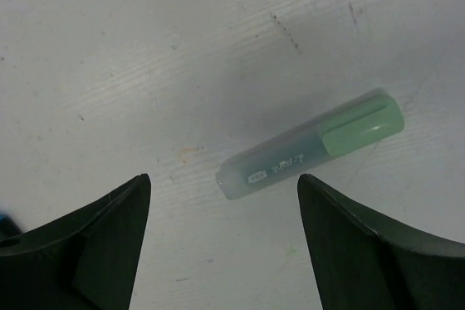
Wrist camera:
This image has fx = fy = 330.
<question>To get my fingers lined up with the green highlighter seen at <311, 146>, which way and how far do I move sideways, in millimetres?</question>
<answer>right by 53</answer>
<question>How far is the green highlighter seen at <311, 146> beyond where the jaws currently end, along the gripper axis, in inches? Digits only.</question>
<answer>1.4</answer>
